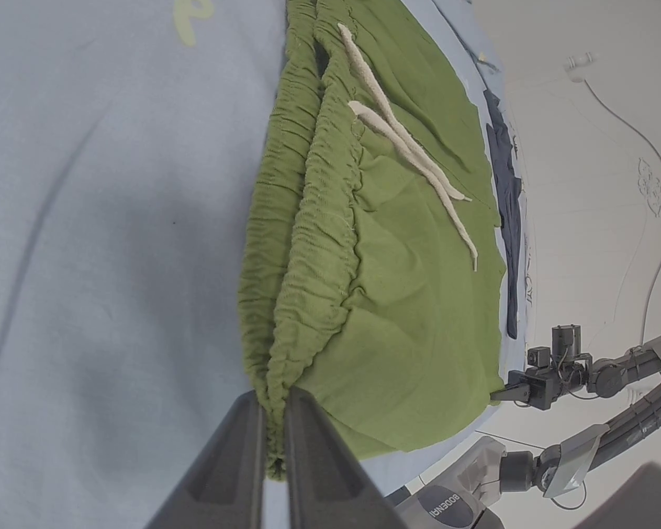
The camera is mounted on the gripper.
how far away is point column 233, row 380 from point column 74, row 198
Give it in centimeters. My estimate is 9.1 cm.
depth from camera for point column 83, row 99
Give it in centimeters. Roughly 6.0 cm from the viewpoint.
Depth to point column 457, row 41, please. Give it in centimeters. 58.4 cm from the camera.
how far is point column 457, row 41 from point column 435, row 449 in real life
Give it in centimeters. They're about 89.0 cm apart.
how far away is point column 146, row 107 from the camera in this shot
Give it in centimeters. Close to 7.8 cm.
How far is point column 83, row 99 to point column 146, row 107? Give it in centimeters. They're about 2.4 cm apart.
